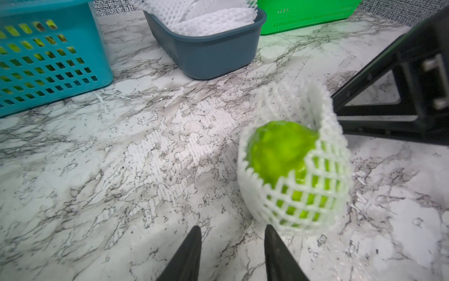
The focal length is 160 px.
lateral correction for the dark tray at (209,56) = left
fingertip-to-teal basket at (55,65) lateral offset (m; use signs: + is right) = -0.209
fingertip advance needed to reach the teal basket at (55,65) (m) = 0.144
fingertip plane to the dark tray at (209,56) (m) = 0.186
